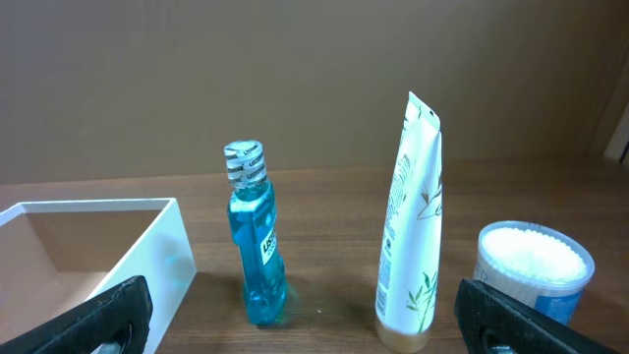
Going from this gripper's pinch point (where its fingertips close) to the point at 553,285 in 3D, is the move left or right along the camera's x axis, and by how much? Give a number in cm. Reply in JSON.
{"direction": "right", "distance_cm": 17.6}

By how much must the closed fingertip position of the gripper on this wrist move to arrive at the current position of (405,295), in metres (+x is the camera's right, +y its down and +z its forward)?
(0.070, 0.054, 0.142)

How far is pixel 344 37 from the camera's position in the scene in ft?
1.71

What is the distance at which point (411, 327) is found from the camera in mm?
252

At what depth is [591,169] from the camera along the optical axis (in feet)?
1.82

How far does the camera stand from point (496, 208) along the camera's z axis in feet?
1.52

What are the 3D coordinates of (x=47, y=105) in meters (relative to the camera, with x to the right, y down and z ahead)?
(-0.485, -0.129, 0.580)

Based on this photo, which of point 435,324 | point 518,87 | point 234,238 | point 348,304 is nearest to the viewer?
point 234,238

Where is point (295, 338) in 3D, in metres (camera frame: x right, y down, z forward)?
(-0.015, 0.150, 0.293)

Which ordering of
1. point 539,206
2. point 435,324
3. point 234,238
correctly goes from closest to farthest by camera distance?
point 234,238 < point 435,324 < point 539,206

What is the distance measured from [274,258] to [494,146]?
0.52 m

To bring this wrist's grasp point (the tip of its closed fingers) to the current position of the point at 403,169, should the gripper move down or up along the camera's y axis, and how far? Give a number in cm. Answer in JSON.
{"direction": "up", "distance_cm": 3.9}

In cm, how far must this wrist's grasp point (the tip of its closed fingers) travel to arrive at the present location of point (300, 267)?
29.4

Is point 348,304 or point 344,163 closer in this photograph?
point 348,304

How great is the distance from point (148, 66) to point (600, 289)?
2.255ft

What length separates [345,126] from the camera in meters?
0.59

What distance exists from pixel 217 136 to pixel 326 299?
0.39 metres

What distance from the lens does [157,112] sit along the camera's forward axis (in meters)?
0.58

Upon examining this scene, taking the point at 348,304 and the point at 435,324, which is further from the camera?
the point at 348,304

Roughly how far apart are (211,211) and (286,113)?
0.22 m

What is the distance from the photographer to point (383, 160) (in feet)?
2.06

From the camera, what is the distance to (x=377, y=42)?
52.4 cm

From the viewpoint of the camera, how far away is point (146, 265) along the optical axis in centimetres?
28.0

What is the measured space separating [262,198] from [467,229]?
0.30 m

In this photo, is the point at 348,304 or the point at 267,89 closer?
the point at 348,304

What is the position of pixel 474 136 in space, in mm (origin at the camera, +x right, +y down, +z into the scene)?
(308, -75, 600)

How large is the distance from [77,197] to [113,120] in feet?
0.52
